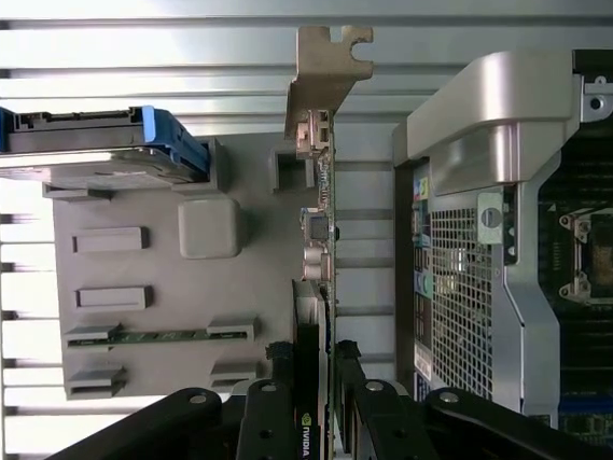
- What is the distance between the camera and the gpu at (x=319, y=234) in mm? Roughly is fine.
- It's about 162 mm away.
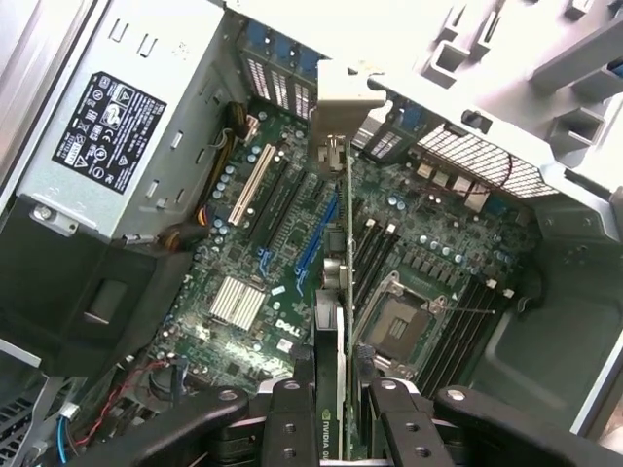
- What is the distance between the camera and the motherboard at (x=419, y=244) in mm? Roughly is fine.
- It's about 390 mm away.
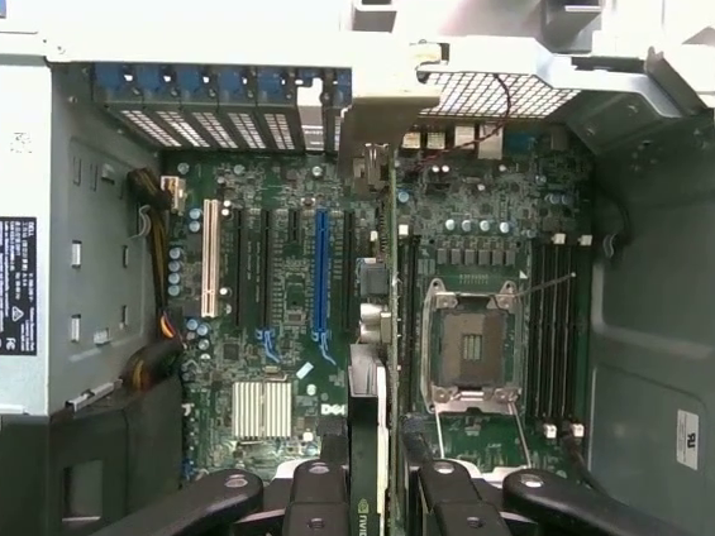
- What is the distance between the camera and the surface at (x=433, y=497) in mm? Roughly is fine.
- It's about 100 mm away.
